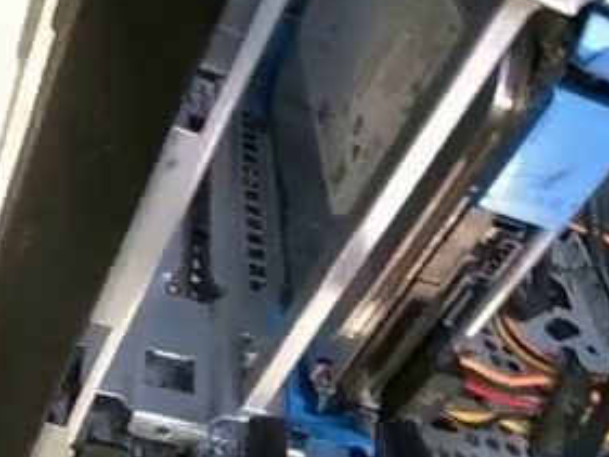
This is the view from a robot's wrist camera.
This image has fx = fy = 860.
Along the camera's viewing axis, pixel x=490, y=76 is 0.157m out.
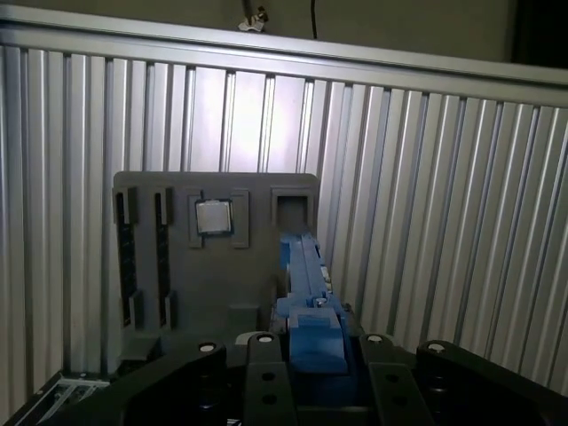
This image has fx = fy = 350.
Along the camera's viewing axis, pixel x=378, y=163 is 0.367m out.
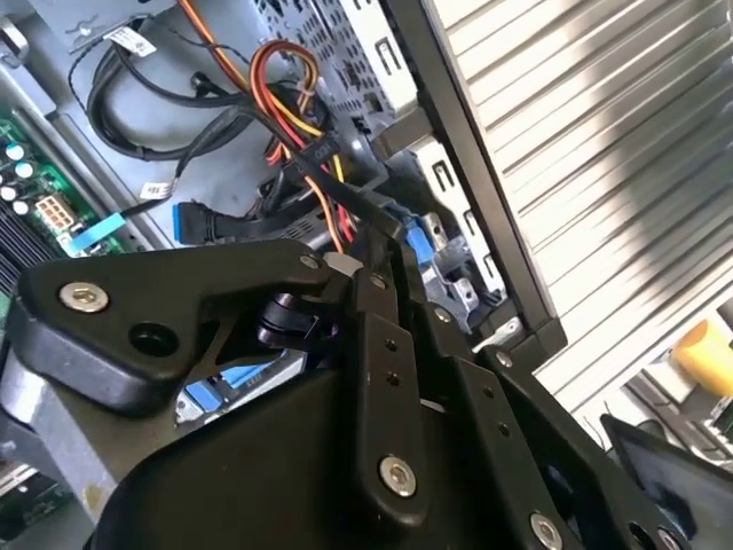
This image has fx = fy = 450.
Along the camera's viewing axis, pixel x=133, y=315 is 0.070m out.
